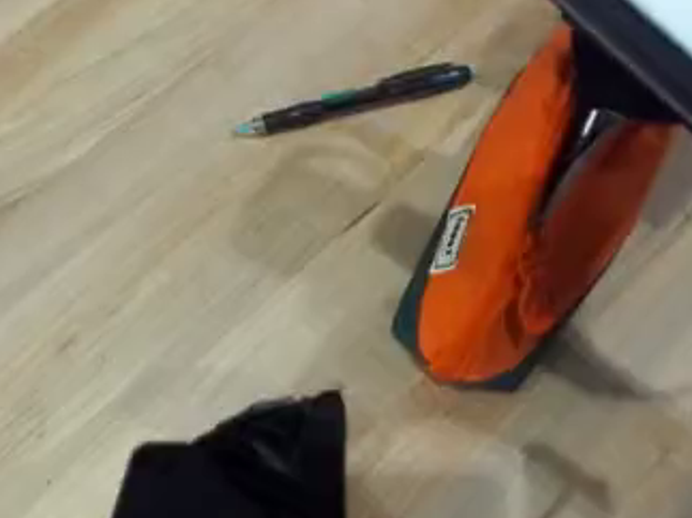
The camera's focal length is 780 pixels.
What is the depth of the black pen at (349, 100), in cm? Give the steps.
Physical size ≈ 14.5 cm
Edges: (236, 129), (473, 70)
Apparent size = √((473 - 236)² + (129 - 70)²) = 244 px
Depth = focal length × physical size / apparent size = 780 × 14.5 / 244 = 46.4 cm
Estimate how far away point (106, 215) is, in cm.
43.9
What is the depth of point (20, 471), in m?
0.400
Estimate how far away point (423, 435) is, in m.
0.415
